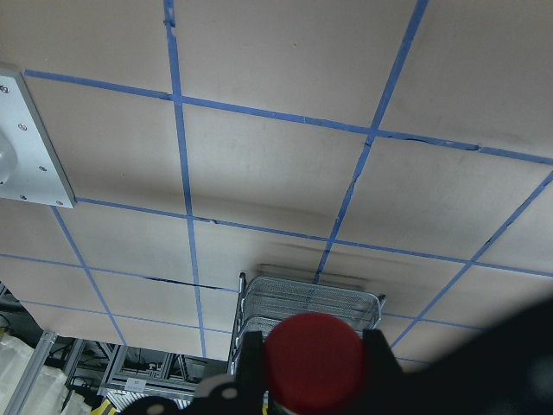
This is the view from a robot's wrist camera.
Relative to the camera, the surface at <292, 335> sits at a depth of 13.7 centimeters.
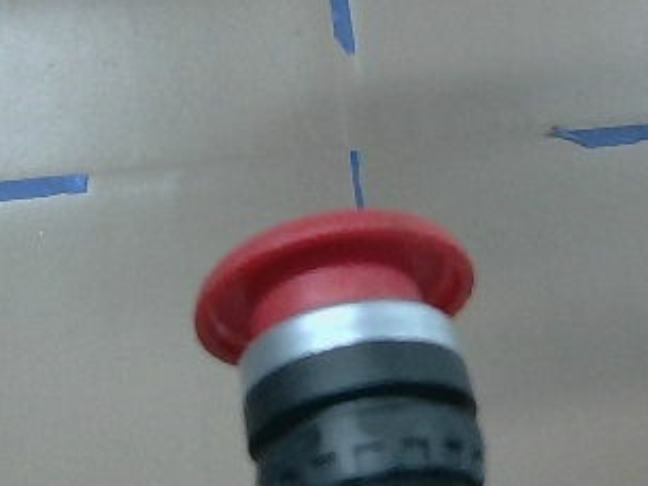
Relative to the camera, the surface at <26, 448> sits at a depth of 46.8 centimeters.
